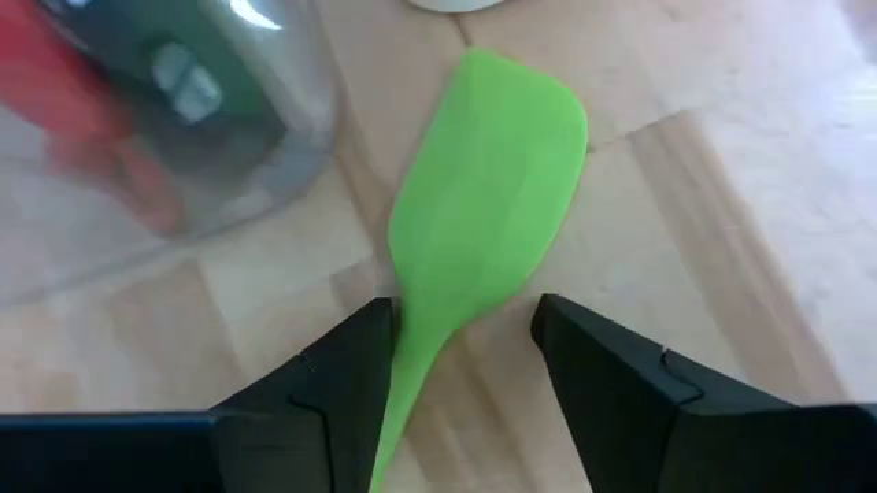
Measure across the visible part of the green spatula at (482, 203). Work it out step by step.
Real size ≈ 7.8 cm
Edges: (385, 416), (541, 75)
Apparent size = √((541 - 385)² + (416 - 75)²) = 375 px
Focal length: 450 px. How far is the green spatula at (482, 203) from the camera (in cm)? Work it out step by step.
Distance = focal length × real size / apparent size = 450 × 7.8 / 375 = 9.4 cm
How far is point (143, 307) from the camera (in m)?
0.100
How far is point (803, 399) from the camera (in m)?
0.092
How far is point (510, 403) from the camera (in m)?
0.093
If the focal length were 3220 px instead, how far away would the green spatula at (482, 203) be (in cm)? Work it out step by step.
Distance = focal length × real size / apparent size = 3220 × 7.8 / 375 = 67.0 cm
